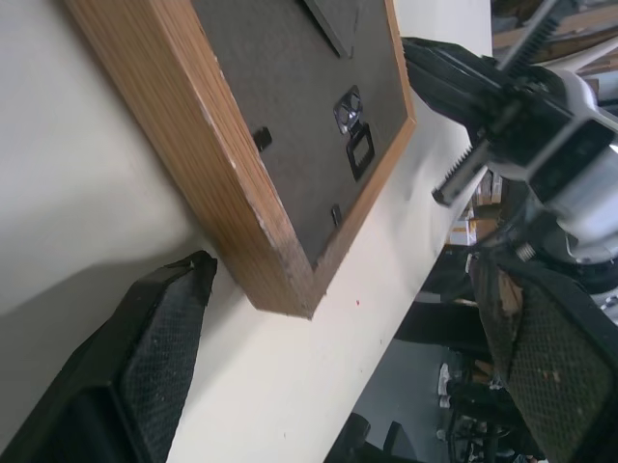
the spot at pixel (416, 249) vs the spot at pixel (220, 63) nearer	The spot at pixel (220, 63)
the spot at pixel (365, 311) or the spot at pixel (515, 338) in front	The spot at pixel (515, 338)
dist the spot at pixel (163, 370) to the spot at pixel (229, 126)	5.0 cm
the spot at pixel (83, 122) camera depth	7.7 cm
